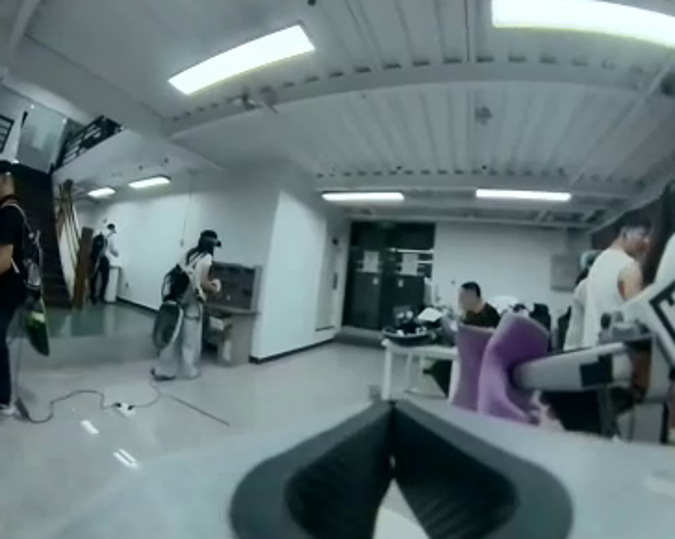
Comparing how far pixel (405, 169) and pixel (136, 273) are from the camera, the nearer is pixel (405, 169).
The z-distance from the camera to pixel (308, 239) is 467 cm.
The depth of pixel (531, 289) is 427 cm.
Relative to the camera, pixel (486, 152) sits at a depth of 298 cm.
The estimated depth of pixel (392, 28) from the camera is 159 cm.
The distance separating pixel (405, 169) and pixel (531, 289) is roughly 312 cm.
As far as I can tell, pixel (442, 121) is 258 cm from the camera.
